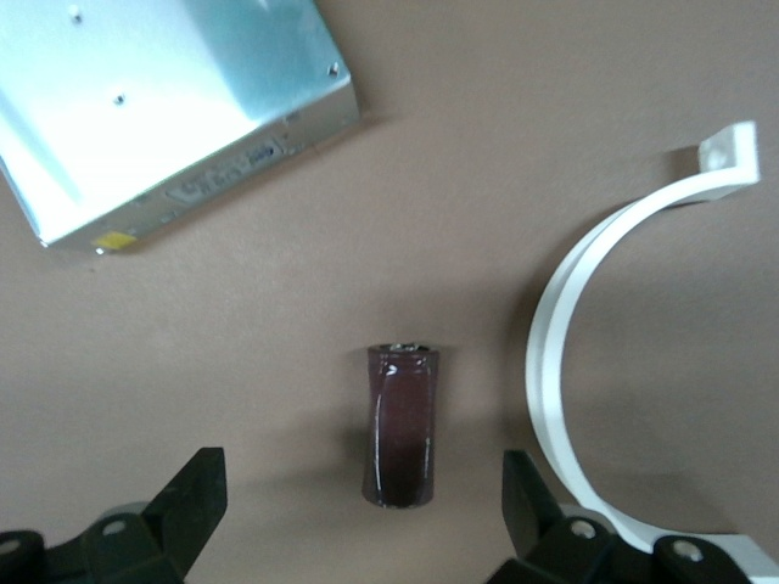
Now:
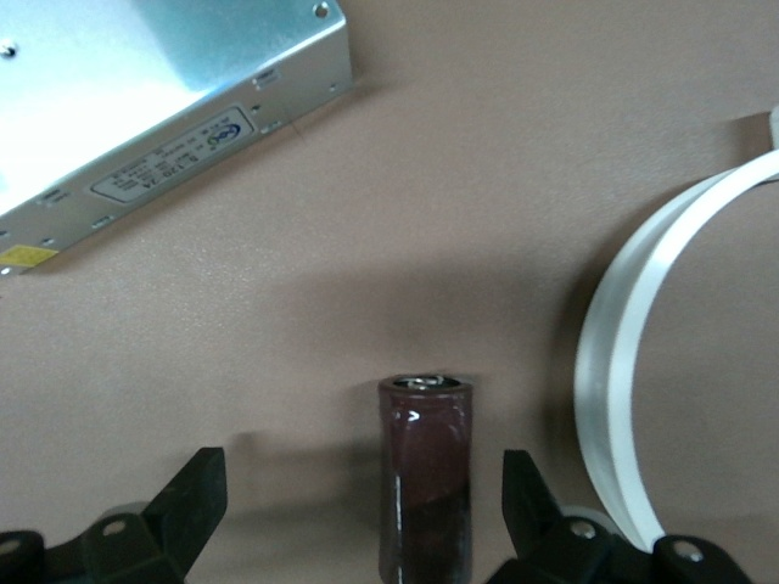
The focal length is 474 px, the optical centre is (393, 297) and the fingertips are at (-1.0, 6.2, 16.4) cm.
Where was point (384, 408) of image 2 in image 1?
[371, 365]
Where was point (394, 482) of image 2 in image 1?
[374, 421]
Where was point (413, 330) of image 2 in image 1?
[398, 309]
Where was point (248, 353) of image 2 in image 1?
[272, 321]
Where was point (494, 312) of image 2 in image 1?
[464, 298]
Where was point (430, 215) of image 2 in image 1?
[416, 220]
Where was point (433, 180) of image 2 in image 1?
[421, 193]
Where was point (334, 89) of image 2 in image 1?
[345, 122]
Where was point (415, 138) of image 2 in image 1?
[407, 159]
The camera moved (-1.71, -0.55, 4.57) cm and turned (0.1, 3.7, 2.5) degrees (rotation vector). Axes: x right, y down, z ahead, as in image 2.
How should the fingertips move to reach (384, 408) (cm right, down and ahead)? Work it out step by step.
In image 1: (371, 365)
Lens distortion: small
Corrected for the turn = (371, 365) rotated by (-0.1, -3.7, -2.5) degrees = (343, 368)
Parallax in x = 343 - 384 = -41 px
Pixels from centre = 343 - 393 = -50 px
Depth = (focal length · move right - pixels from centre · move ahead) / parallax = (474 · (-1.71) - (-50) · 4.57) / (-41) = (-810.54 - (-228.5)) / (-41) = -582.04 / (-41) = 14.2 cm
Right of the camera = (x - centre x) · depth / focal length = (384 - 393) · 14.2 / 474 = -0.3 cm
Down from the camera = (y - centre y) · depth / focal length = (408 - 297) · 14.2 / 474 = 3.3 cm
From the fingertips = (right, down, depth) - fingertips = (-0.3, 3.3, 14.2) - (-1.0, 6.2, 16.4) = (0.7, -2.9, -2.2) cm
Between the fingers? no
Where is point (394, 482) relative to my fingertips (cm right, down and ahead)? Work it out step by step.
In image 1: (374, 421)
Lens distortion: small
Corrected for the turn = (374, 421) rotated by (-0.1, -3.7, -2.5) degrees = (349, 424)
Parallax in y = 424 - 482 = -58 px
Pixels from centre = 424 - 297 = 127 px
Depth = (focal length · move down - pixels from centre · move ahead) / parallax = (474 · (-0.55) - 127 · 4.57) / (-58) = (-260.7 - 580.39) / (-58) = -841.09 / (-58) = 14.5 cm
Right of the camera = (x - centre x) · depth / focal length = (394 - 393) · 14.5 / 474 = 0.0 cm
Down from the camera = (y - centre y) · depth / focal length = (482 - 297) · 14.5 / 474 = 5.7 cm
From the fingertips = (right, down, depth) - fingertips = (0.0, 5.7, 14.5) - (-1.0, 6.2, 16.4) = (1.0, -0.5, -1.9) cm
Between the fingers? yes
